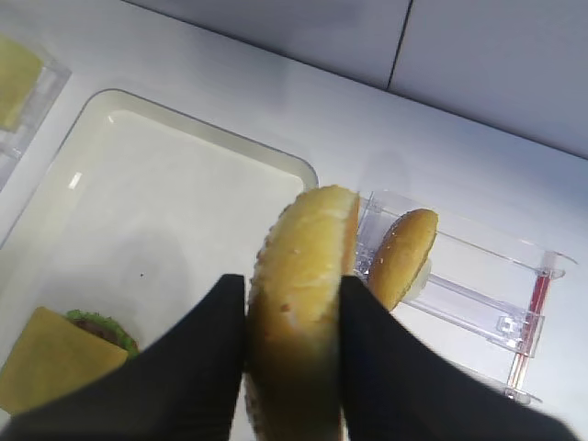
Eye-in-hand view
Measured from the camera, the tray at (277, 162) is 455mm away.
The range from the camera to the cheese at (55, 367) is 369mm.
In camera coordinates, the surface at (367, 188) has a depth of 454mm.
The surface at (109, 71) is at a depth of 502mm.
